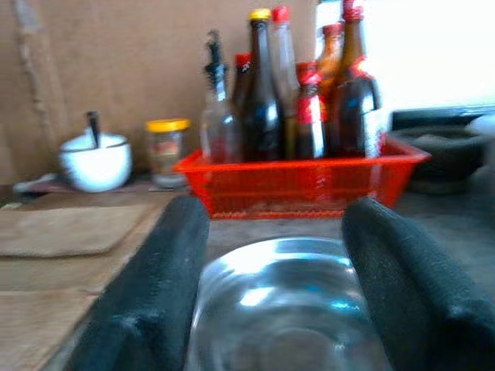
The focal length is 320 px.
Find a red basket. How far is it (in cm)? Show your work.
Location: (312, 188)
Endpoints: (192, 189), (411, 173)
Apparent size = sqrt((411 - 192)**2 + (189 - 173)**2) = 220 px
Physical size ~ 26.9 cm
Depth = focal length * physical size / apparent size = 320 * 26.9 / 220 = 39.1 cm
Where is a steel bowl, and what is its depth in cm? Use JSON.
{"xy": [281, 305], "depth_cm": 24.4}
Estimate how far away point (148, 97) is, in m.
0.621
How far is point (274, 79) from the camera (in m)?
0.427
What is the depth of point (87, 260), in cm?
33.3
